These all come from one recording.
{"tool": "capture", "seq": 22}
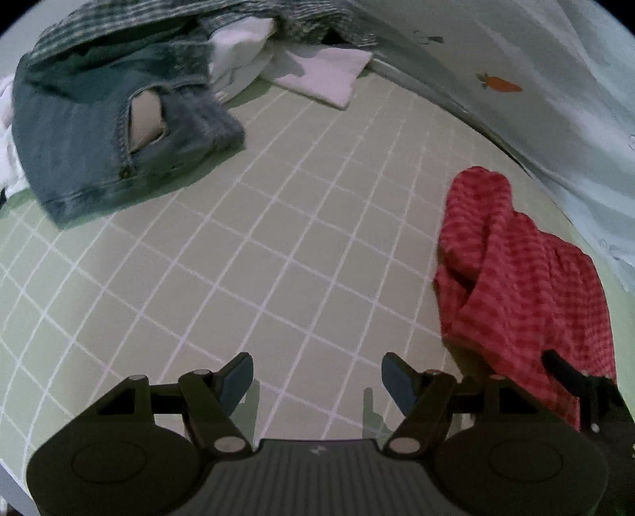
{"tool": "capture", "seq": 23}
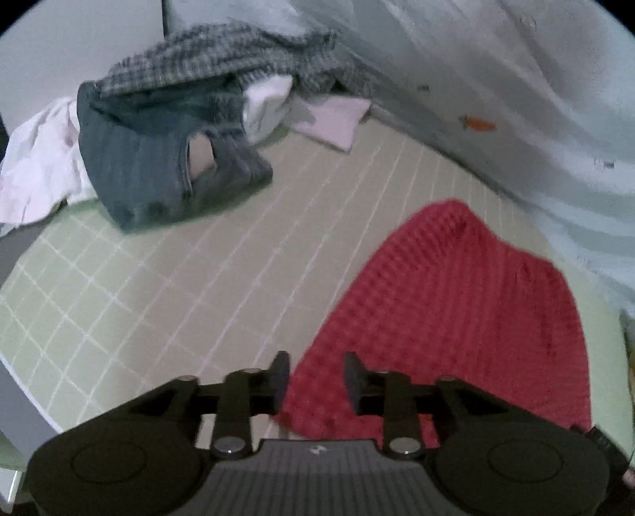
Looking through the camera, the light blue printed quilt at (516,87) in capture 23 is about 357 millimetres away.
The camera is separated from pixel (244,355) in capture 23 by 256 millimetres.
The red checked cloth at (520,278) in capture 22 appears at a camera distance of 261 millimetres.
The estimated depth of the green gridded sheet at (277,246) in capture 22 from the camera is 227 millimetres.
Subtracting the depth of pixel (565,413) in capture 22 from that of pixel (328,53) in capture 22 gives 102 millimetres.
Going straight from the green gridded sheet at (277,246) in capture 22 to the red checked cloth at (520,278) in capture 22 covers 239 millimetres.
